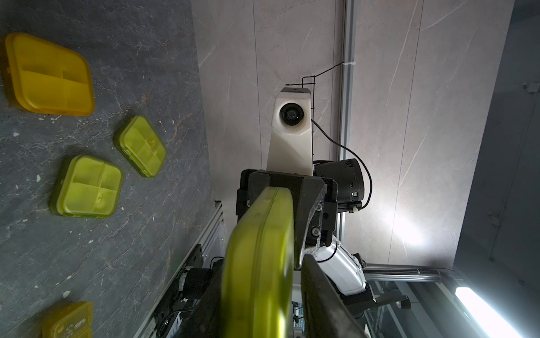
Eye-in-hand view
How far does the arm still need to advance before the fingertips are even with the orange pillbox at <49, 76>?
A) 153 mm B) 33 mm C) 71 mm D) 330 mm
A
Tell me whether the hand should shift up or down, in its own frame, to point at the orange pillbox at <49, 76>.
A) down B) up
B
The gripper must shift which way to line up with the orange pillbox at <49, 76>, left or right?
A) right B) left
B
